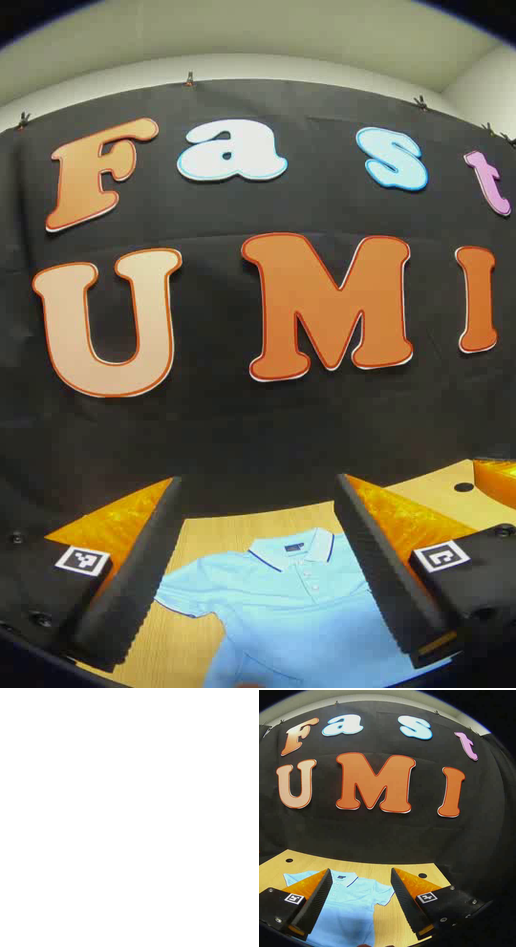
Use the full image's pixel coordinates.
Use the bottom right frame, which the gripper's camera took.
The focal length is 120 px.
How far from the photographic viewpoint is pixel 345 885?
40.1 centimetres

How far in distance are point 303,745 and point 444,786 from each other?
0.82 m

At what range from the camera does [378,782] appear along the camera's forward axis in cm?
49.8

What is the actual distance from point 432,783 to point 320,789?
1.834 ft

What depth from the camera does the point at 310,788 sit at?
46.4 cm

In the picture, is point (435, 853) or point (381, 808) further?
point (435, 853)

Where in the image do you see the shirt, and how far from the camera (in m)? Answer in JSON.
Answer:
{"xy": [348, 907], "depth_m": 0.265}

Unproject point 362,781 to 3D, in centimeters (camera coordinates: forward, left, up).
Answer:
(48.7, 10.7, 19.0)

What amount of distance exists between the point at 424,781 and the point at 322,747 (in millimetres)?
557

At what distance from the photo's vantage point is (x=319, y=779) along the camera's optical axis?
0.46 metres

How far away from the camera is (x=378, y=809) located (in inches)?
21.13

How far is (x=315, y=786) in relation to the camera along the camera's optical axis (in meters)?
0.47

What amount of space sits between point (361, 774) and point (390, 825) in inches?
12.31

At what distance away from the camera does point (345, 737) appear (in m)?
0.42

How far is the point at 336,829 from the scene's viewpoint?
55.7cm

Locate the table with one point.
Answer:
(402, 868)

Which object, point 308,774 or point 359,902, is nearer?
point 359,902

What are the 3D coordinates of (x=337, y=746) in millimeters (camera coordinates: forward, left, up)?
(432, 221, 418)
